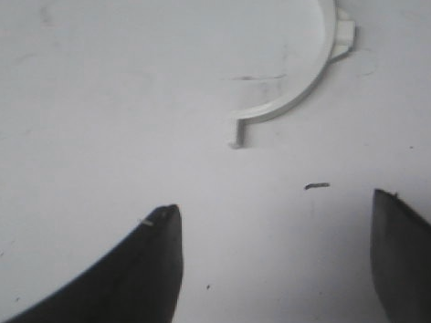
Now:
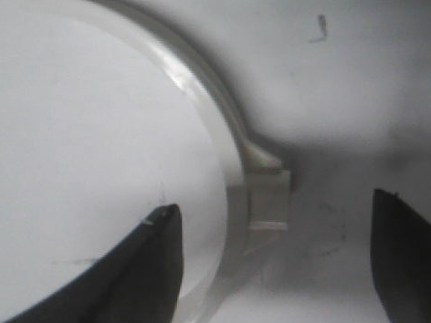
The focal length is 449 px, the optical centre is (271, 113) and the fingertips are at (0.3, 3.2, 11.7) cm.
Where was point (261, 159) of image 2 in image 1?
[343, 15]
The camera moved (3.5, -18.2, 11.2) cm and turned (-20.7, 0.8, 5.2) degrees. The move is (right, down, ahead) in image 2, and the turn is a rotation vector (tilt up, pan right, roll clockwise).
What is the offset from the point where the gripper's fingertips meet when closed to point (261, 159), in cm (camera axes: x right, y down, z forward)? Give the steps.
Match in image 1: (343, 15)
Lens distortion: small
With the camera's turn undone = (343, 15) rotated by (20.7, -0.8, -5.2) degrees = (329, -185)
Disparity in y = -185 - 159 = -344 px
Pixels from centre = -185 - 113 = -298 px
Depth = (focal length * move down - pixels from centre * move ahead) / disparity = (449 * (-18.2) - (-298) * 11.2) / (-344) = (-8171.8 - (-3337.6)) / (-344) = -4834.2 / (-344) = 14.1 cm
Right of the camera = (x - centre x) * depth / focal length = (261 - 271) * 14.1 / 449 = -0.3 cm
Down from the camera = (y - centre y) * depth / focal length = (159 - 113) * 14.1 / 449 = 1.4 cm
From the fingertips = (right, down, depth) - fingertips = (-0.3, 1.4, 14.1) - (0.3, 3.2, 11.7) = (-0.6, -1.8, 2.4) cm
Between the fingers? no
